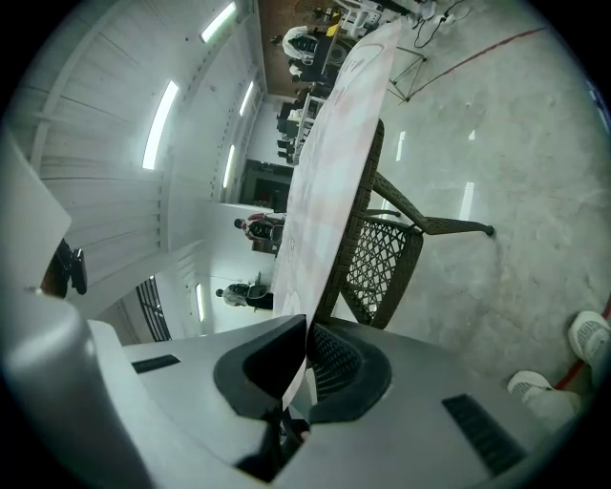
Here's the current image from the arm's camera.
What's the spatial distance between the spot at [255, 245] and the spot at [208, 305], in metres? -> 2.273 metres or so.
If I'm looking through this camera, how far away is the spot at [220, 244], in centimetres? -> That's 329.4 centimetres.
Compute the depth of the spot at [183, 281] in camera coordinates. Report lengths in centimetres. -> It's roughly 280.7 centimetres from the lens.
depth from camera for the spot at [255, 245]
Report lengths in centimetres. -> That's 335.4 centimetres.
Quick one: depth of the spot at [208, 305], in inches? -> Maybe 135.6 inches.
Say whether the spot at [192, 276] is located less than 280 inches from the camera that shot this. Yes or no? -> Yes
